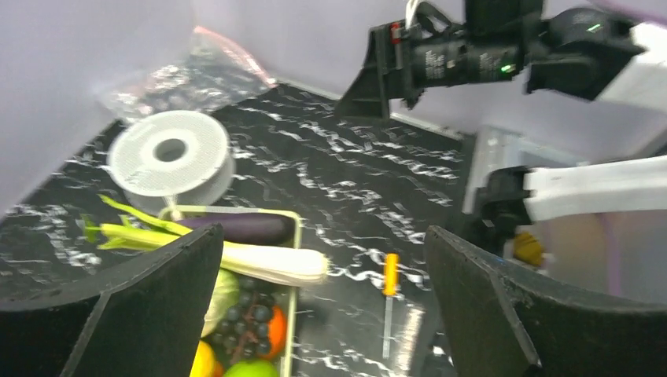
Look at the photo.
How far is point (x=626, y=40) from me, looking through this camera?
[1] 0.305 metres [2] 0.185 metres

1

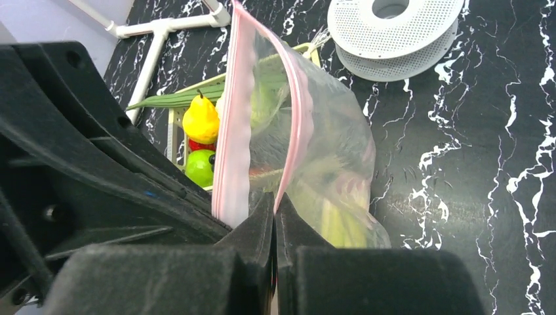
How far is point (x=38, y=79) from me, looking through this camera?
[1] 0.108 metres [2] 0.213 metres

1

